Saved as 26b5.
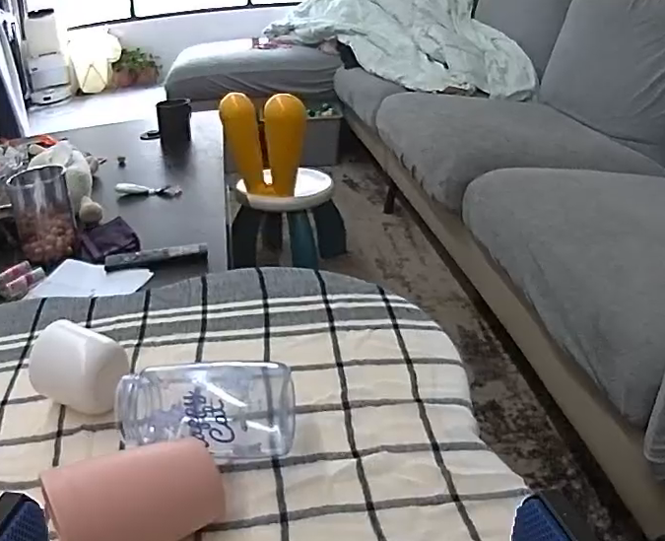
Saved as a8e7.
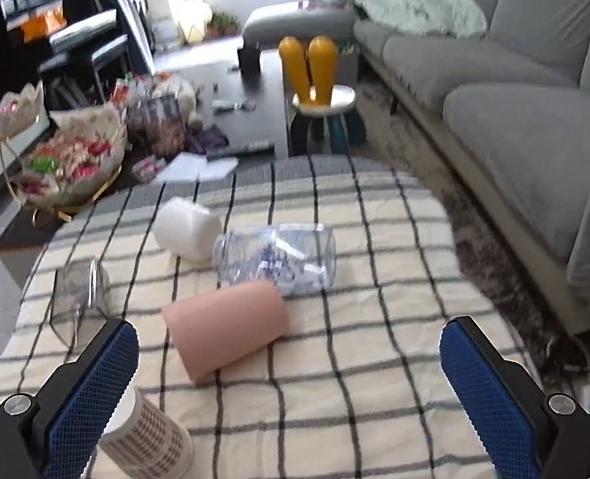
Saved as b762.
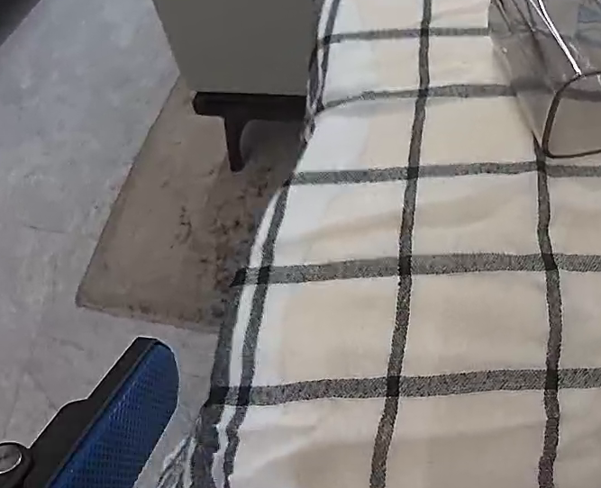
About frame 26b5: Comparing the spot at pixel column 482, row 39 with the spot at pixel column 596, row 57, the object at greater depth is the spot at pixel column 482, row 39.
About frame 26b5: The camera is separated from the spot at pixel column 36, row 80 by 4.36 m.
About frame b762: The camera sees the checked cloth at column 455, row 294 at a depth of 0.22 m.
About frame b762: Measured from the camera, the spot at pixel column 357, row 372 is 0.21 m away.
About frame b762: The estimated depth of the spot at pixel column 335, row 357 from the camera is 0.21 m.
